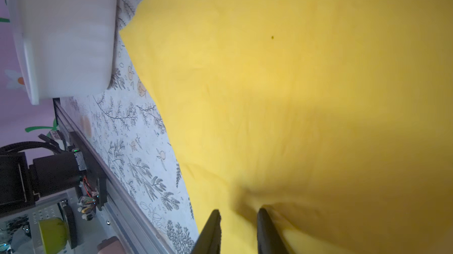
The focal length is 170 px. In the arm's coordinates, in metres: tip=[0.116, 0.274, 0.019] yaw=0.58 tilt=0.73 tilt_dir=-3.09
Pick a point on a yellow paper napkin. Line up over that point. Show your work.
Yellow paper napkin: pixel (314, 81)
Going straight down, the gripper lands at: (244, 213)
Error right in the image ≈ 0.036 m
Error up in the image ≈ 0.069 m
Image right, in the arm's axes = (cos(yaw), sin(yaw)) = (cos(0.58), sin(0.58)) = (0.836, 0.548)
Image up, in the arm's axes = (-sin(yaw), cos(yaw)) = (-0.548, 0.836)
Move = error right * image right + error up * image up = 0.036 * (0.836, 0.548) + 0.069 * (-0.548, 0.836) = (-0.008, 0.077) m
Target = tip + move = (0.116, 0.274) + (-0.008, 0.077) = (0.108, 0.351) m
Length of the move = sqrt((-0.008)^2 + 0.077^2) = 0.077 m
Lined up before the move (within 0.02 m)? 0.077 >= 0.02, so no
